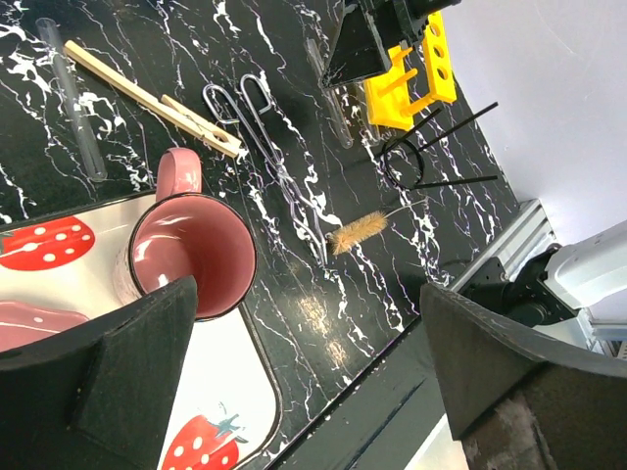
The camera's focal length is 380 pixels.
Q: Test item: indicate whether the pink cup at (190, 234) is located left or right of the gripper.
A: Left.
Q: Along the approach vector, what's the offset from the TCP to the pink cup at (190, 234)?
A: ~13.6 centimeters.
